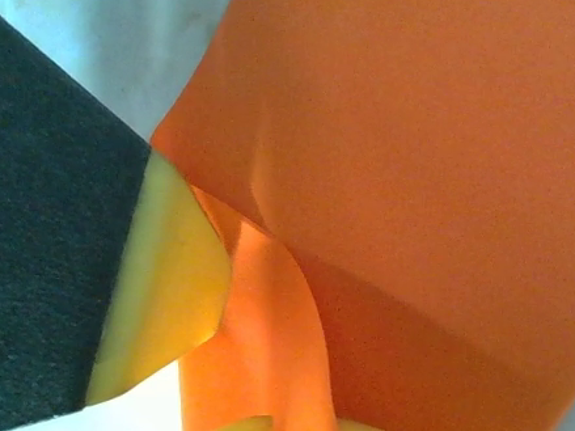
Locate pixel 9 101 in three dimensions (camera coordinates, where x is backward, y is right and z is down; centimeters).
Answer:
(-6.2, -3.3, -1.3)

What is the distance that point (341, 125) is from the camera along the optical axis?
0.328 feet

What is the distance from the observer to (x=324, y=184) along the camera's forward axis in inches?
3.92

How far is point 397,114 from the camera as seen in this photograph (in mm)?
95

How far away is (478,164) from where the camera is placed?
8.7 centimetres

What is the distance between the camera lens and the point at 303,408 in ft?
0.299

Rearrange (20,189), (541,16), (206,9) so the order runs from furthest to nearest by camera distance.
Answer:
(206,9) → (541,16) → (20,189)

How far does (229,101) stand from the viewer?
11.3cm

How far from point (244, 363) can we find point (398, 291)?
0.034 m

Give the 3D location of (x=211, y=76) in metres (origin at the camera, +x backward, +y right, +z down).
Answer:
(-0.117, -0.017, -0.031)

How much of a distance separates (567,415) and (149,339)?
6.4 centimetres

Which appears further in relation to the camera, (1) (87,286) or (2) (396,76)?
(2) (396,76)

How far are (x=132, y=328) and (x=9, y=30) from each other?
40mm

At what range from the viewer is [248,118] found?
4.34 inches

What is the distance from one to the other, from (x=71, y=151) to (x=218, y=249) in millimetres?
34

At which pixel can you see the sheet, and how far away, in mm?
[472,151], 87 mm

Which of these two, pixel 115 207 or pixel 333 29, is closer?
pixel 115 207

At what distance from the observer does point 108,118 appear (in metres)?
0.069
